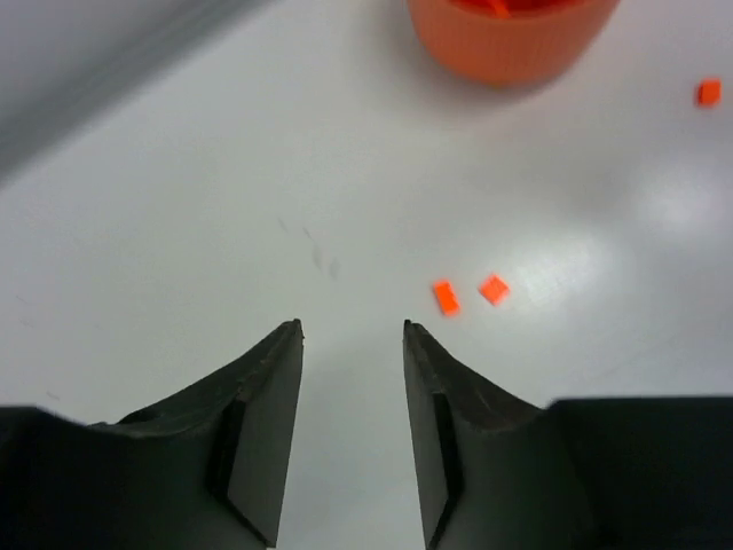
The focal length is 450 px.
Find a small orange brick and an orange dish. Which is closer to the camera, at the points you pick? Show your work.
Small orange brick: pixel (447, 298), depth ≈ 32.6 cm
Orange dish: pixel (520, 42), depth ≈ 26.5 cm
Depths: 26.5 < 32.6
Closer: orange dish
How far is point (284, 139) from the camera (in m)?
0.37
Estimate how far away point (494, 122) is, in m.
0.34
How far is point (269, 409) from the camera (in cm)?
10.2
